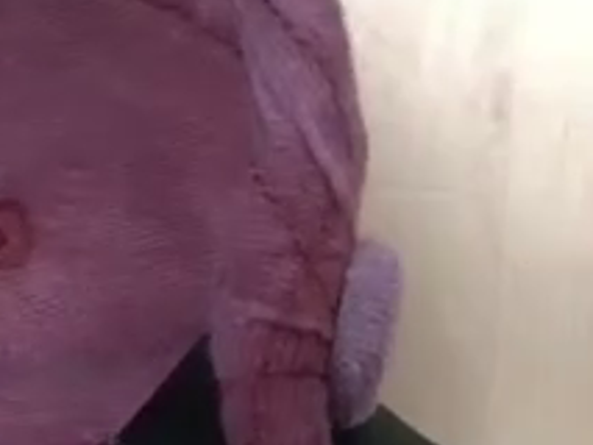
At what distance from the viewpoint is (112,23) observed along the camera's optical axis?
117 millimetres

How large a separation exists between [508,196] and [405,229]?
14 mm

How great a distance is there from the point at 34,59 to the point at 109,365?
42 millimetres

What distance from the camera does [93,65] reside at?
117mm

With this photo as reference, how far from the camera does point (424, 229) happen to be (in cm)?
12.7

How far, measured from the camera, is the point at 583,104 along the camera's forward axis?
12.7 centimetres

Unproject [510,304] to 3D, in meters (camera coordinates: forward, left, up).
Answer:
(0.128, -0.028, -0.011)

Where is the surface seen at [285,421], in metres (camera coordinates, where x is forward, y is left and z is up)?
(0.084, 0.001, -0.018)

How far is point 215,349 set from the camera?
0.313ft

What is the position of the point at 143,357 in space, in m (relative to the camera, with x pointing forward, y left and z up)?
(0.117, 0.020, -0.018)

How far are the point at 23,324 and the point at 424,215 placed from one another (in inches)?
2.21

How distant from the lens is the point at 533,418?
129 millimetres

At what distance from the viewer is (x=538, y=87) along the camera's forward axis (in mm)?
126

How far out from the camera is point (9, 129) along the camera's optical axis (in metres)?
0.116

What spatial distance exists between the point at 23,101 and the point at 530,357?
0.077 m

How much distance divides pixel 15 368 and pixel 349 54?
61mm

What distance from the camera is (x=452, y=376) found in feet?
0.421
